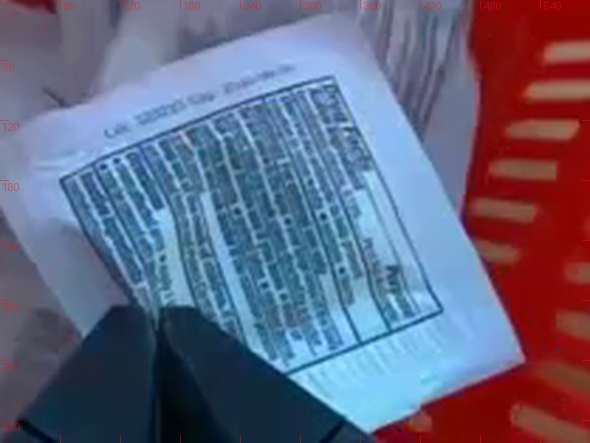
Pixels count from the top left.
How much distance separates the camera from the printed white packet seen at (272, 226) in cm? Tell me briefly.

Its depth is about 12.8 cm.

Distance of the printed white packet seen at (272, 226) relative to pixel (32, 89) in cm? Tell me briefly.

Roughly 4.2 cm.

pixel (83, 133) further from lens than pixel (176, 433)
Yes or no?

yes

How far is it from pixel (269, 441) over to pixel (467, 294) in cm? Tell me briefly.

Looks like 6.9 cm.

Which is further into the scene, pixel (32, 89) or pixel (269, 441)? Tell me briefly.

Pixel (32, 89) is further.

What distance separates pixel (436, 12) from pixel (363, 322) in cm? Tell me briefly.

I'd say 5.4 cm.

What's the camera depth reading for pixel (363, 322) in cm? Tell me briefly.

13.1 cm.

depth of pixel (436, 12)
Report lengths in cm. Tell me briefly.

Approximately 15.3 cm.

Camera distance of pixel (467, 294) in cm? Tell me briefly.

About 13.6 cm.

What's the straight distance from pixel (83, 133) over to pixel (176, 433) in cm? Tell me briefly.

About 4.9 cm, straight-line.

